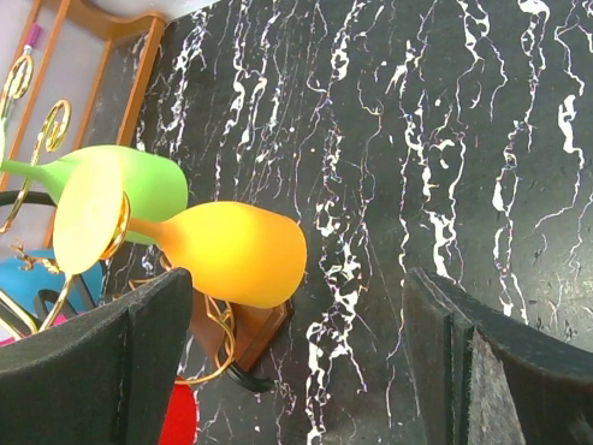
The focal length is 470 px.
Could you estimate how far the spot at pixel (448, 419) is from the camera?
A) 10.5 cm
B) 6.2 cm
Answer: A
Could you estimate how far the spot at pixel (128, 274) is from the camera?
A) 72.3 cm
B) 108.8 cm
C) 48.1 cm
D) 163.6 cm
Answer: A
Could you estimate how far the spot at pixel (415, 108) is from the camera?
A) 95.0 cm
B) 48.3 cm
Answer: B
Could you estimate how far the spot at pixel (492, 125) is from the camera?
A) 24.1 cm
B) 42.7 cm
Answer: B
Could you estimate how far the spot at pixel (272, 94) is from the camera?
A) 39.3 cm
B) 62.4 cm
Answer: B
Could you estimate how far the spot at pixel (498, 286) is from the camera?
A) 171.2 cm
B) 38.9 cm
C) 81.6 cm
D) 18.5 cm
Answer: B
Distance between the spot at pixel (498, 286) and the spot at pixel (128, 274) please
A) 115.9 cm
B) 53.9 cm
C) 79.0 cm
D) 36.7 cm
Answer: B
